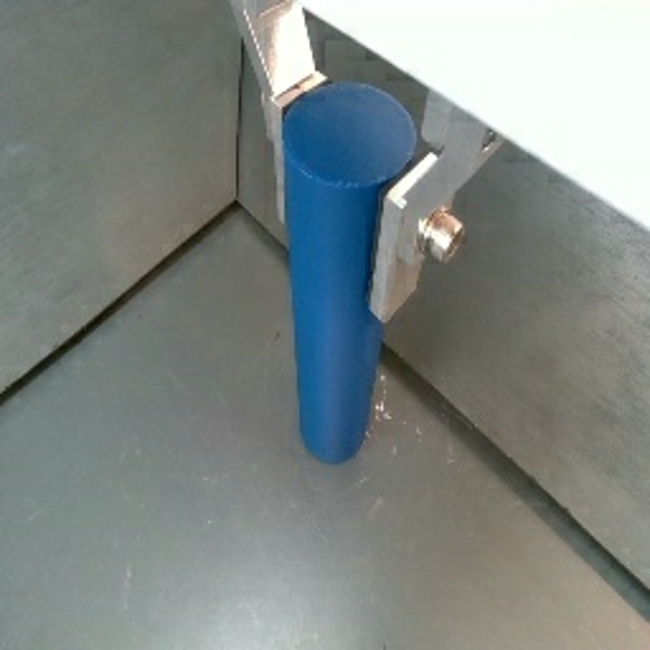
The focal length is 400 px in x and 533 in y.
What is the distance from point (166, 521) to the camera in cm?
22.0

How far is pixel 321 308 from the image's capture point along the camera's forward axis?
145mm

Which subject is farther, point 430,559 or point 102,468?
point 102,468

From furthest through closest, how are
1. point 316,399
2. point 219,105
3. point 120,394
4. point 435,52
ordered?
1. point 219,105
2. point 120,394
3. point 316,399
4. point 435,52

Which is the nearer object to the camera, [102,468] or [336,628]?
[336,628]

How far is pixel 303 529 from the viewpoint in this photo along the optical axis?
21.5 cm

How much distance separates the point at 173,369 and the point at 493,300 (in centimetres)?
20.3

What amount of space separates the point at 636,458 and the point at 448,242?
0.154 meters

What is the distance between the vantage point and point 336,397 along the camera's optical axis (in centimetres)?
18.2

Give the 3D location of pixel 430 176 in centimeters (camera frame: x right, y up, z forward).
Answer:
(3.0, 3.0, 10.5)

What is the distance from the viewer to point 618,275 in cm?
19.1

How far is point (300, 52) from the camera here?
0.428ft

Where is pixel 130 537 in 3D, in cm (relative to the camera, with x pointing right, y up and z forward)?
(-10.3, -8.6, 21.7)

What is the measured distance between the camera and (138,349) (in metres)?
0.276

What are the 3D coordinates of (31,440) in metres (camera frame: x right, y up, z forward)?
(-0.179, -0.053, 0.247)

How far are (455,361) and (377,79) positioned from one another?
147 mm

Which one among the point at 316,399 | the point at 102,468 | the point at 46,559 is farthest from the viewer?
the point at 102,468

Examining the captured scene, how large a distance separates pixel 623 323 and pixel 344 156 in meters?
0.162

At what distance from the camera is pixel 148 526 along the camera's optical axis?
0.219 metres

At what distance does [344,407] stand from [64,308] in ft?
0.686

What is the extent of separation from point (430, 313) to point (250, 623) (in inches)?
6.35

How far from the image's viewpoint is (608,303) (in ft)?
0.635
